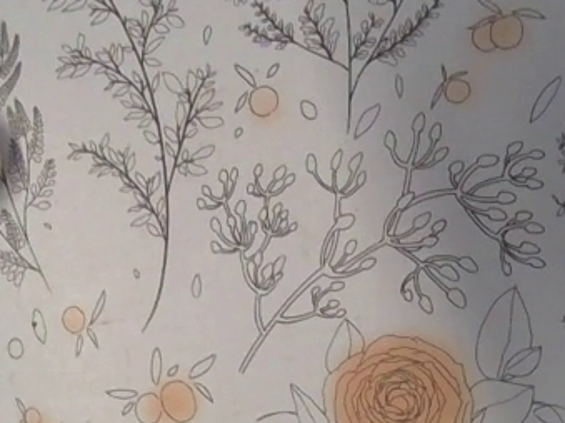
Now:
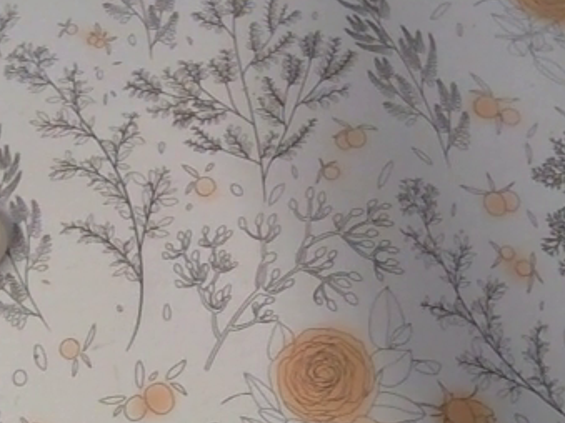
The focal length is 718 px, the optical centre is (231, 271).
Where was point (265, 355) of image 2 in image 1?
[322, 364]
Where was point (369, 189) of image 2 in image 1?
[513, 123]
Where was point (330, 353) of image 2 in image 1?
[413, 375]
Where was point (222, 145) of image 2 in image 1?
[295, 35]
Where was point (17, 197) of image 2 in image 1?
[15, 101]
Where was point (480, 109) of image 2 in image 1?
out of view
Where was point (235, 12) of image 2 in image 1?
out of view
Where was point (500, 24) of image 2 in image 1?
out of view
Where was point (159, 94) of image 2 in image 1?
out of view
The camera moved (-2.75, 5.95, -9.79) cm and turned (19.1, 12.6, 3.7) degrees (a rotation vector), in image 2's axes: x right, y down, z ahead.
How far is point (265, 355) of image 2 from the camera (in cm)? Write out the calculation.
In image 1: (322, 364)
Lens distortion: small
Without the rotation = (322, 364) rotated by (-19.1, -12.6, -3.7) degrees = (178, 627)
Shift in y = 627 − 355 = 272 px
Pixels from centre = 627 − 271 = 356 px
Depth = (focal length × move down − pixels from centre × move ahead) ÷ shift = (718 × 5.95 − 356 × (-9.79)) ÷ 272 = (4272.1 − (-3485.24)) ÷ 272 = 7757.34 ÷ 272 = 28.5 cm
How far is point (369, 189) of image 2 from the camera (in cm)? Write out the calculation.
In image 1: (513, 123)
Lens distortion: small
Without the rotation = (513, 123) rotated by (-19.1, -12.6, -3.7) degrees = (337, 355)
Shift in y = 355 − 189 = 166 px
Pixels from centre = 355 − 271 = 84 px
Depth = (focal length × move down − pixels from centre × move ahead) ÷ shift = (718 × 5.95 − 84 × (-9.79)) ÷ 166 = (4272.1 − (-822.36)) ÷ 166 = 5094.46 ÷ 166 = 30.7 cm
